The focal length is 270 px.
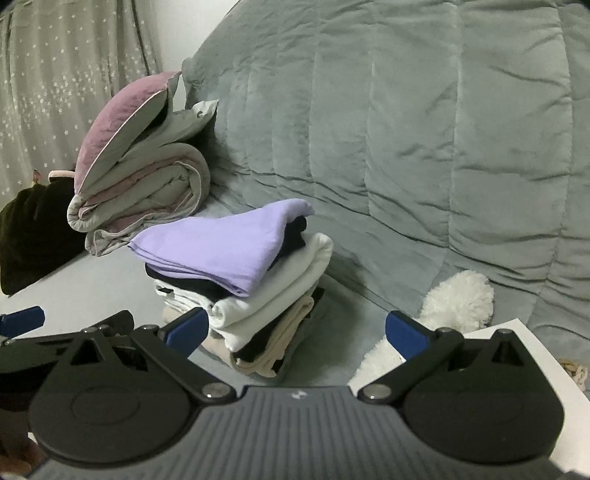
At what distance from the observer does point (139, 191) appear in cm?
75.4

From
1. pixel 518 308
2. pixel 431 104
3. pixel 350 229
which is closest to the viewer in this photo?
pixel 518 308

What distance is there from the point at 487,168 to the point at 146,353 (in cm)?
28.1

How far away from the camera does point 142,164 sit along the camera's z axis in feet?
2.392

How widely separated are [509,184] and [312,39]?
1.272 feet

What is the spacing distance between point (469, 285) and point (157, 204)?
864 mm

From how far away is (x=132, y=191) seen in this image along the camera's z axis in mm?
744

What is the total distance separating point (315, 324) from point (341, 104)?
0.304m

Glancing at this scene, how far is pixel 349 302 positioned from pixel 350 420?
287mm

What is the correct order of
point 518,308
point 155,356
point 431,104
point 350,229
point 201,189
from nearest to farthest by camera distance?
point 155,356
point 518,308
point 431,104
point 350,229
point 201,189

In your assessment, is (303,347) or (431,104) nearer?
(431,104)

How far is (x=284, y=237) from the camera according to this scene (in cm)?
26.9

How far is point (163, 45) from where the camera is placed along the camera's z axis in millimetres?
1643

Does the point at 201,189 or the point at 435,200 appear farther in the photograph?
the point at 201,189

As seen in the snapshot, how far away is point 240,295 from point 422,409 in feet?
0.652

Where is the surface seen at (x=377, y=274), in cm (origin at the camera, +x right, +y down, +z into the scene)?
(9.6, 3.7, 31.9)

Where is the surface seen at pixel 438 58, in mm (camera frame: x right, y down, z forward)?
(150, -197, 213)

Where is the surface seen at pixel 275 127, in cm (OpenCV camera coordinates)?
(-4.7, -24.4, 53.9)

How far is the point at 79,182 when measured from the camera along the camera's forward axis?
0.620 m

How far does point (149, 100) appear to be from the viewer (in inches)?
22.72

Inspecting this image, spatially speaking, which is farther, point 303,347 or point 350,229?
point 350,229

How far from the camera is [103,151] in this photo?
598 mm

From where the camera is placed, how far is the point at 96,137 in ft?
1.895
